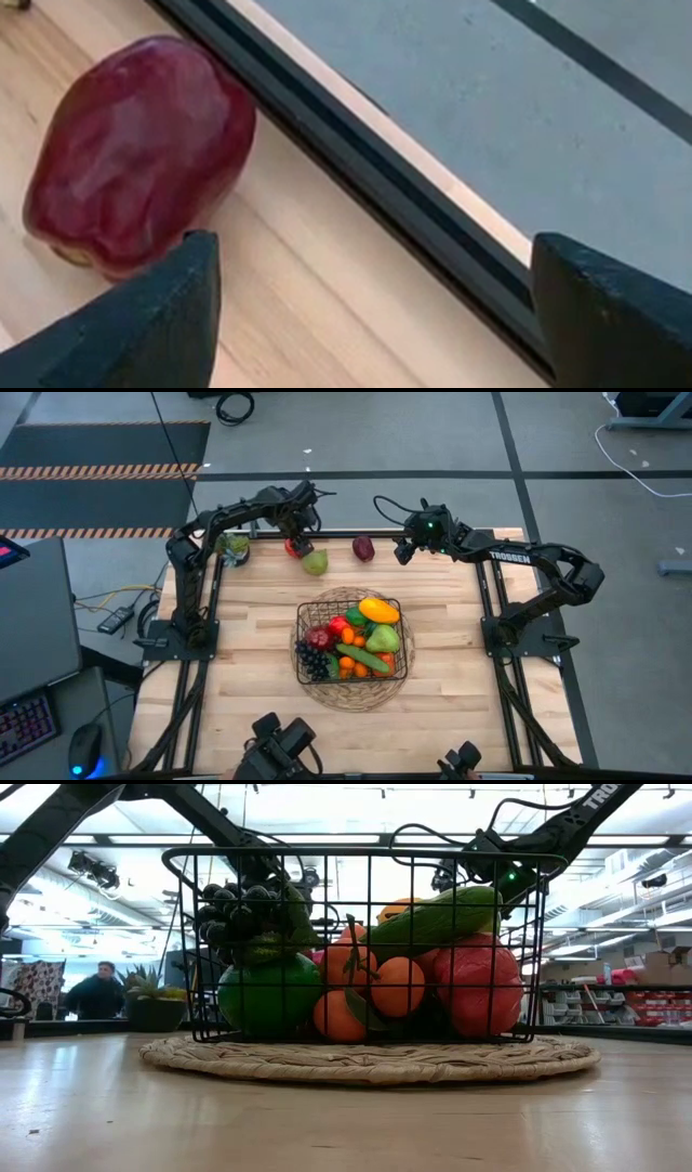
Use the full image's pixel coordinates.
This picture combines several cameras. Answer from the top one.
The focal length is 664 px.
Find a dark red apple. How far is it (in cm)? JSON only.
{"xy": [136, 151], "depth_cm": 21.0}
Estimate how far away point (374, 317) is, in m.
0.244
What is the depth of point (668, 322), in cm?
7.4
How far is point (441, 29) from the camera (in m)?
1.464
